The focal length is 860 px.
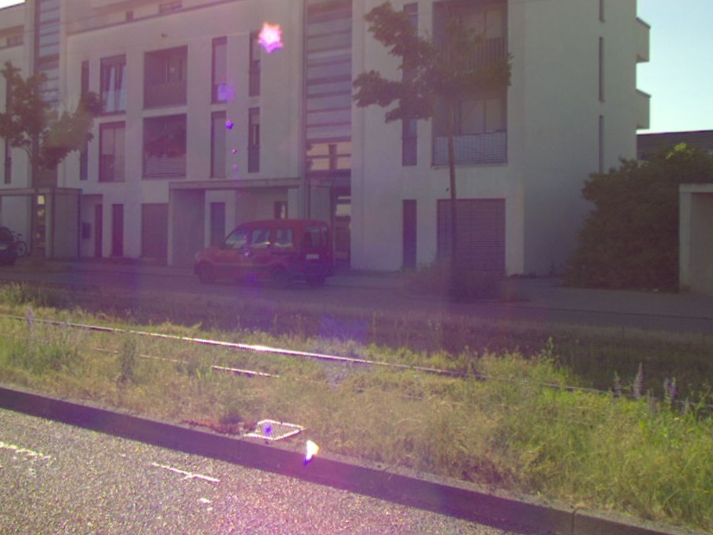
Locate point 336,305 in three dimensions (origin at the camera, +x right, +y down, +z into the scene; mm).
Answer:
(-412, 698, 16723)

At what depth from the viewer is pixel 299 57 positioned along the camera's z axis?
3033 cm

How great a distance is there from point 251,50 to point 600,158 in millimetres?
13202

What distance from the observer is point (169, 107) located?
3385 cm

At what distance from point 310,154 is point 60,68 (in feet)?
45.8

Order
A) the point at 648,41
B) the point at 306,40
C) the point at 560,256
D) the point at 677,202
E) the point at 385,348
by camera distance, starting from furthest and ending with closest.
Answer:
1. the point at 648,41
2. the point at 560,256
3. the point at 306,40
4. the point at 677,202
5. the point at 385,348

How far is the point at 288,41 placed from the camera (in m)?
30.6

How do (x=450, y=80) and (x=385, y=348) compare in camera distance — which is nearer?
(x=385, y=348)

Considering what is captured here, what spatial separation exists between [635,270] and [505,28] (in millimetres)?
9171

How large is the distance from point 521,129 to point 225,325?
1590 cm

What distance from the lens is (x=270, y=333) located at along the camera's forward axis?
12181mm

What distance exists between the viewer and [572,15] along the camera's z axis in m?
29.7

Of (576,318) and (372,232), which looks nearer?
(576,318)

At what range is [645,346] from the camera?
11730mm

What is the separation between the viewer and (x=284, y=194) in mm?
32542

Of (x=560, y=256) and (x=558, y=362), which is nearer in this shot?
(x=558, y=362)

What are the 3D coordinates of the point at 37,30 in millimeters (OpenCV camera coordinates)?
(-15082, -10920, 38762)

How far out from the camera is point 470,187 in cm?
2719

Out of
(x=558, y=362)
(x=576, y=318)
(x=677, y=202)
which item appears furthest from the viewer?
(x=677, y=202)

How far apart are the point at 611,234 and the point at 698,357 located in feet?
45.0

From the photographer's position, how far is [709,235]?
22.4m

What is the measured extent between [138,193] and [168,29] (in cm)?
662

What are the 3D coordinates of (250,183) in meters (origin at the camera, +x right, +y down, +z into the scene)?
(-3.44, -2.64, 27.58)
